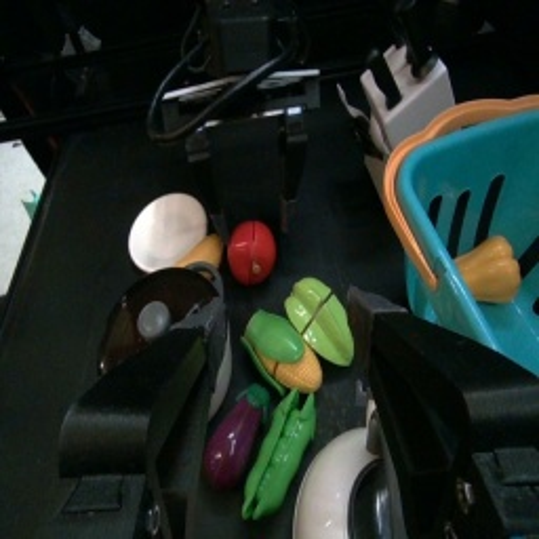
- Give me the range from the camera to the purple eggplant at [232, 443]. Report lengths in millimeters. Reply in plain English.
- The z-distance from the camera to the purple eggplant at [232, 443] is 271mm.
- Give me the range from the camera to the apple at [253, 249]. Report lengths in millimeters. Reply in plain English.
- The z-distance from the camera to the apple at [253, 249] is 356mm.
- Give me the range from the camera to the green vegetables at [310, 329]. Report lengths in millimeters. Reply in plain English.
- The z-distance from the camera to the green vegetables at [310, 329] is 313mm.
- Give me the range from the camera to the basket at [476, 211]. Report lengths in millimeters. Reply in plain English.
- The z-distance from the camera to the basket at [476, 211] is 321mm.
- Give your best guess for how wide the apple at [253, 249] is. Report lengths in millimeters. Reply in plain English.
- Side to side, the width of the apple at [253, 249] is about 53mm.
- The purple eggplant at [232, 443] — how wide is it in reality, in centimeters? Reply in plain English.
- Edge to edge, the purple eggplant at [232, 443] spans 3.2cm.
